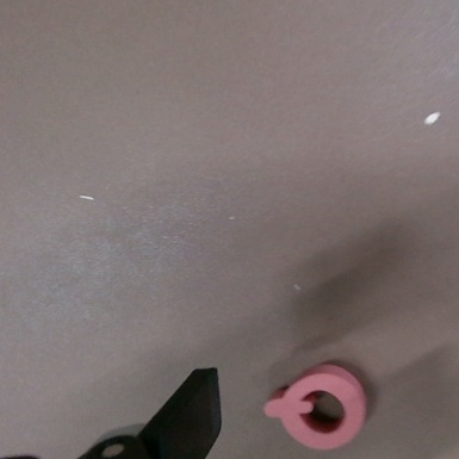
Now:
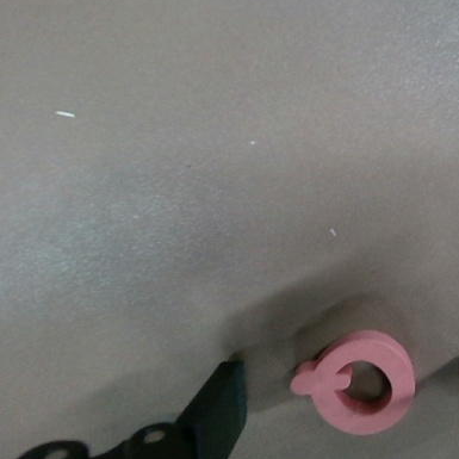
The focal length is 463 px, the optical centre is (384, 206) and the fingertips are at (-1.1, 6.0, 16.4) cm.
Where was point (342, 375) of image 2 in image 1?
[305, 402]
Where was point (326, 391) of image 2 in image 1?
[292, 414]
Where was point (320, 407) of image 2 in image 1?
[288, 427]
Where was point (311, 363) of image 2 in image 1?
[280, 391]
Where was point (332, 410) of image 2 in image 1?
[297, 430]
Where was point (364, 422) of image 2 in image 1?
[325, 439]
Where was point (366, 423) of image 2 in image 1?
[327, 440]
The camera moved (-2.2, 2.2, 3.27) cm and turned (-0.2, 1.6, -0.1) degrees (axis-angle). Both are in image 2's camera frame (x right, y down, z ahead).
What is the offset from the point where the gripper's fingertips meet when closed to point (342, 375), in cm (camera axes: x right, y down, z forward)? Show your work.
Match in image 1: (305, 402)
Lens distortion: small
Without the rotation = (305, 402) rotated by (0.2, -1.6, 0.1) degrees = (291, 401)
Shift in x = 291 - 342 = -51 px
Pixels from centre = 291 - 384 = -93 px
Depth = (focal length · move right - pixels from centre · move ahead) / shift = (463 · (-2.2) - (-93) · 3.27) / (-51) = (-1018.6 - (-304.11)) / (-51) = -714.49 / (-51) = 14.0 cm
Right of the camera = (x - centre x) · depth / focal length = (342 - 384) · 14.0 / 463 = -1.3 cm
Down from the camera = (y - centre y) · depth / focal length = (375 - 206) · 14.0 / 463 = 5.1 cm
Offset = (right, down, depth) - fingertips = (-1.3, 5.1, 14.0) - (-1.1, 6.0, 16.4) = (-0.2, -0.9, -2.4) cm
Between the fingers? maybe
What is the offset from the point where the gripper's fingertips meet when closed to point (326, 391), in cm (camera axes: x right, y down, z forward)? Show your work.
Match in image 1: (292, 414)
Lens distortion: small
Without the rotation = (292, 414) rotated by (0.2, -1.6, 0.1) degrees = (278, 413)
Shift in x = 278 - 326 = -48 px
Pixels from centre = 278 - 384 = -106 px
Depth = (focal length · move right - pixels from centre · move ahead) / shift = (463 · (-2.2) - (-106) · 3.27) / (-48) = (-1018.6 - (-346.62)) / (-48) = -671.98 / (-48) = 14.0 cm
Right of the camera = (x - centre x) · depth / focal length = (326 - 384) · 14.0 / 463 = -1.8 cm
Down from the camera = (y - centre y) · depth / focal length = (391 - 206) · 14.0 / 463 = 5.6 cm
Offset = (right, down, depth) - fingertips = (-1.8, 5.6, 14.0) - (-1.1, 6.0, 16.4) = (-0.7, -0.4, -2.4) cm
Between the fingers? yes
